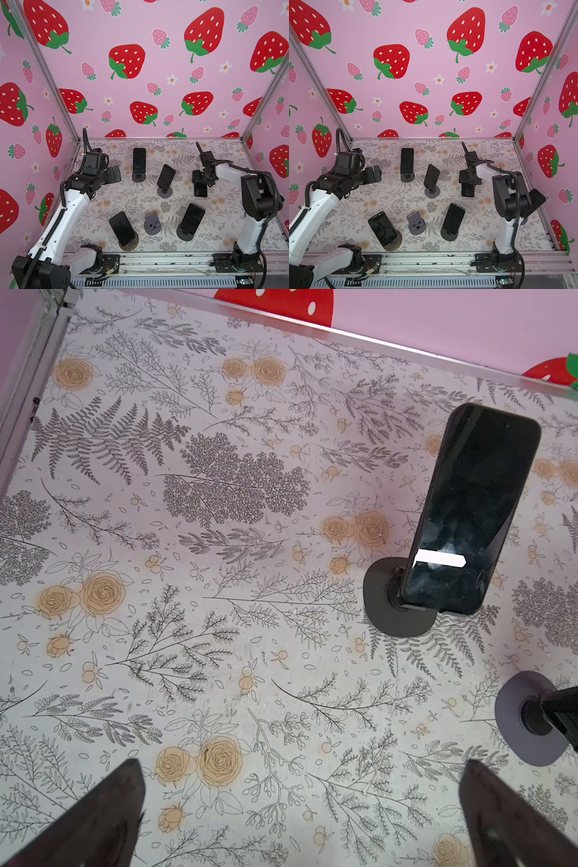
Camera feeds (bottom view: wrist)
Centering the claw on the back phone seen at column 472, row 510 means moving it 12.9 centimetres right and 2.6 centimetres up.
The forward distance from the fingertips along the approach axis to the back phone seen at column 472, row 510 is 18.5 centimetres.
